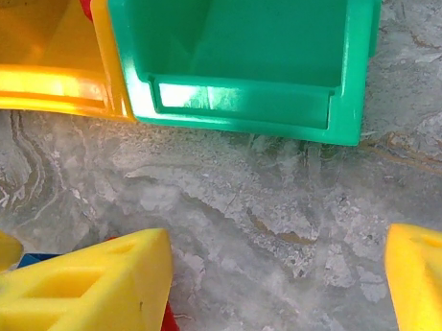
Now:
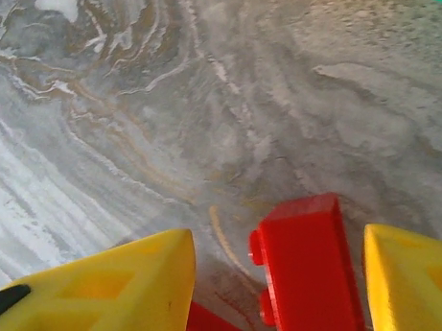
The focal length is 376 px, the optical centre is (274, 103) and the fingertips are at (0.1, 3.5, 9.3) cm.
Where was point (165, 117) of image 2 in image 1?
[47, 231]
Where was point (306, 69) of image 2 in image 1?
[121, 177]
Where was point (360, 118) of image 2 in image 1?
[152, 194]
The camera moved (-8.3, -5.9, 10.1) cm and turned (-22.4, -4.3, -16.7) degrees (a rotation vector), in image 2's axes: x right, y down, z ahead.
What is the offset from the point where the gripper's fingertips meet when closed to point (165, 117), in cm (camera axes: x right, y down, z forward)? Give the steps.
Same point in image 1: (47, 231)
Lens distortion: small
With the camera's turn undone = (47, 231) rotated by (22.4, 4.3, 16.7) degrees = (83, 18)
Shift in y = 18 - 117 = -99 px
Pixels from centre = 18 - 103 = -85 px
Depth = (focal length * move down - pixels from centre * move ahead) / shift = (376 * (-5.9) - (-85) * 10.1) / (-99) = (-2218.4 - (-858.5)) / (-99) = -1359.9 / (-99) = 13.7 cm
Right of the camera = (x - centre x) * depth / focal length = (165 - 274) * 13.7 / 376 = -4.0 cm
Down from the camera = (y - centre y) * depth / focal length = (117 - 103) * 13.7 / 376 = 0.5 cm
From the fingertips = (right, down, depth) - fingertips = (-4.0, 0.5, 13.7) - (0.1, 3.5, 9.3) = (-4.1, -3.0, 4.4) cm
If I closed now, would that point be between the fingertips? no
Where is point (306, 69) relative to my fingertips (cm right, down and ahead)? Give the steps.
Same point in image 1: (121, 177)
Lens distortion: small
With the camera's turn undone = (121, 177) rotated by (22.4, 4.3, 16.7) degrees = (157, -13)
Shift in x = 157 - 306 = -149 px
Pixels from centre = 157 - 274 = -117 px
Depth = (focal length * move right - pixels from centre * move ahead) / shift = (376 * (-8.3) - (-117) * 10.1) / (-149) = (-3120.8 - (-1181.7)) / (-149) = -1939.1 / (-149) = 13.0 cm
Right of the camera = (x - centre x) * depth / focal length = (306 - 274) * 13.0 / 376 = 1.1 cm
Down from the camera = (y - centre y) * depth / focal length = (69 - 103) * 13.0 / 376 = -1.2 cm
From the fingertips = (right, down, depth) - fingertips = (1.1, -1.2, 13.0) - (0.1, 3.5, 9.3) = (1.0, -4.7, 3.7) cm
If I closed now, would that point be between the fingertips? no
